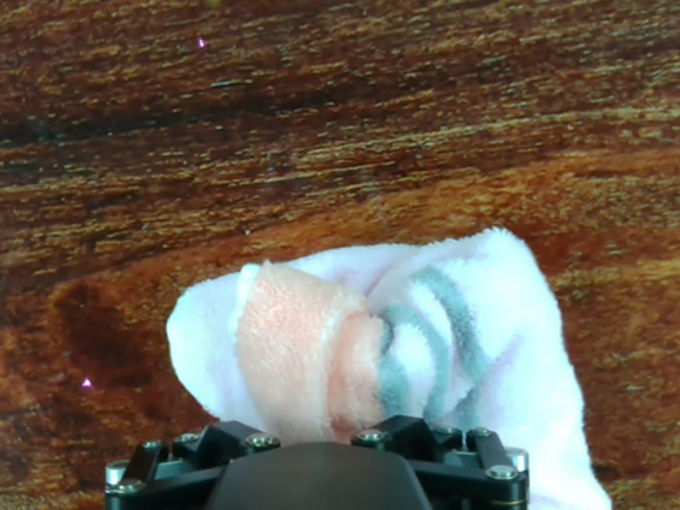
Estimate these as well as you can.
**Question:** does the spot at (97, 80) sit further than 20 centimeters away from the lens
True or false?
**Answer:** true

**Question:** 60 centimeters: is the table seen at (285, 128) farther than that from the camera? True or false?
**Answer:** false

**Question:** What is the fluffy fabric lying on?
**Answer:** A brown wooden surface.

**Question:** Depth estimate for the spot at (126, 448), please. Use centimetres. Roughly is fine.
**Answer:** 29 centimeters, roughly.

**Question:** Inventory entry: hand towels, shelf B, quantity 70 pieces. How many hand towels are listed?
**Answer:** The entry lists 70 pieces.

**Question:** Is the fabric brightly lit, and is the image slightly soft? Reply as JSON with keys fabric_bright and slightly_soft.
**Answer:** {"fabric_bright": true, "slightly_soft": true}

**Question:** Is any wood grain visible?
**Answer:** Yes, it is.

